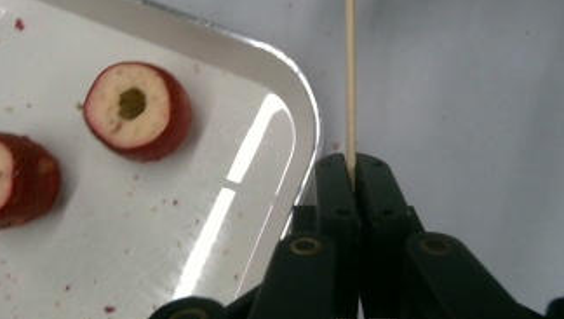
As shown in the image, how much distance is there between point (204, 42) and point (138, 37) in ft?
0.092

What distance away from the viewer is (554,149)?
125 millimetres

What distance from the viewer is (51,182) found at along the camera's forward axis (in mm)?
128

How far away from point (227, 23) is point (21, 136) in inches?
3.06

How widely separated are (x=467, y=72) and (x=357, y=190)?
7.7cm

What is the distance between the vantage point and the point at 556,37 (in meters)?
0.130

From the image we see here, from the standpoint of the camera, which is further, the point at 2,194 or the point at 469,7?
the point at 469,7

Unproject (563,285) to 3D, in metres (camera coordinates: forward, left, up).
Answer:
(0.119, -0.094, -0.042)

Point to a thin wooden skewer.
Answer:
[349, 60]

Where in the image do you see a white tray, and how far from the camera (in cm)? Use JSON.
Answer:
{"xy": [293, 119], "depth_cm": 13.1}

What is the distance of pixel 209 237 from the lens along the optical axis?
0.128 metres

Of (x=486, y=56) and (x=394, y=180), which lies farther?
(x=486, y=56)

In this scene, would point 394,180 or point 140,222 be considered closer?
point 394,180

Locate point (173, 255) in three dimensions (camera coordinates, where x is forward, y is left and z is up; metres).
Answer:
(0.128, 0.036, -0.032)

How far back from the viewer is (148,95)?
11.6 cm

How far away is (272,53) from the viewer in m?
0.118

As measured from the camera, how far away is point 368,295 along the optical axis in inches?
2.86

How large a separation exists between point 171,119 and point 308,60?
0.176 feet

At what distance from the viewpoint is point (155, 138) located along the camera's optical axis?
0.375ft
